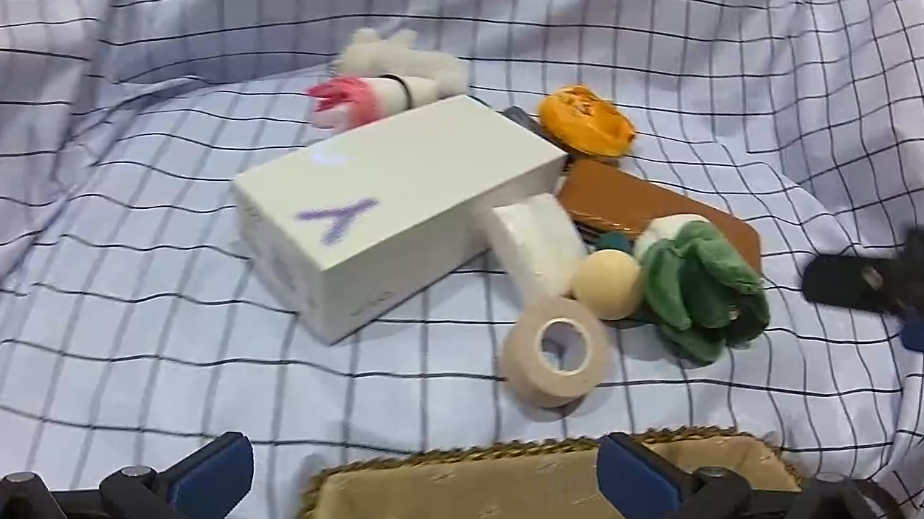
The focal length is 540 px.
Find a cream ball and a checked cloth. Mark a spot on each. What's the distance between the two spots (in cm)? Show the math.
Cream ball: at (606, 285), depth ~ 26.1 cm
Checked cloth: at (64, 291), depth ~ 25.9 cm
Gap across the image ~ 30.1 cm
Depth gap = 26.1 - 25.9 = 0.2 cm
Straight-line distance = sqrt(gap across the image**2 + depth gap**2) = sqrt(30.1**2 + 0.2**2) = 30.1 cm
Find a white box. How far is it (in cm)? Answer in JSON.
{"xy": [394, 203], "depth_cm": 25.3}
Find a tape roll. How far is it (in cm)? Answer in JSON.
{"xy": [557, 351], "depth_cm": 24.9}
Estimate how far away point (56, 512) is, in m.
0.070
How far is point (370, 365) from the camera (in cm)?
24.8
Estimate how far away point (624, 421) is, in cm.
23.8
